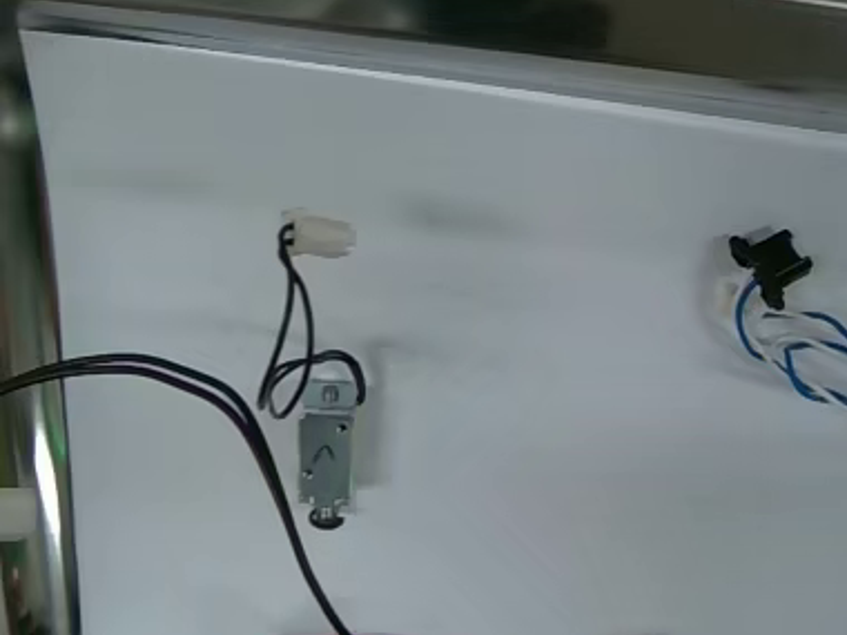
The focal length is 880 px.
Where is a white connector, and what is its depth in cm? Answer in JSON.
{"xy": [313, 237], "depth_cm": 15.3}
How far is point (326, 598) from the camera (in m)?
0.186
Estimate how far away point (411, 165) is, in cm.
14.9
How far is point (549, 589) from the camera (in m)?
0.189
